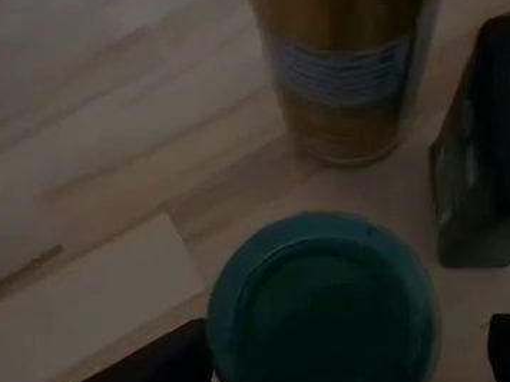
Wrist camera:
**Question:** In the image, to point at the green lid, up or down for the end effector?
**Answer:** Up.

